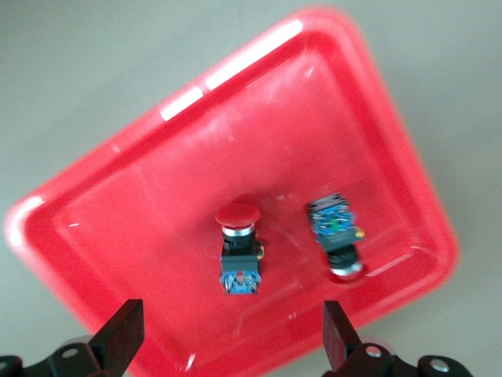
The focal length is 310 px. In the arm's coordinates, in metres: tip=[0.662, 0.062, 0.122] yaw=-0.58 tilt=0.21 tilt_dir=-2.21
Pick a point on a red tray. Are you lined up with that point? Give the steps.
Red tray: pixel (292, 123)
Where the gripper would land: (242, 231)
Error right in the image ≈ 0.044 m
Error up in the image ≈ 0.086 m
Image right, in the arm's axes = (cos(yaw), sin(yaw)) = (cos(-0.58), sin(-0.58)) = (0.836, -0.548)
Image up, in the arm's axes = (-sin(yaw), cos(yaw)) = (0.548, 0.836)
Move = error right × image right + error up × image up = 0.044 × (0.836, -0.548) + 0.086 × (0.548, 0.836) = (0.084, 0.048) m
Target = tip + move = (0.662, 0.062) + (0.084, 0.048) = (0.746, 0.110) m
Distance to move = √(0.084² + 0.048²) = 0.097 m
Lined up (within 0.02 m)? 0.097 ≥ 0.02, so no
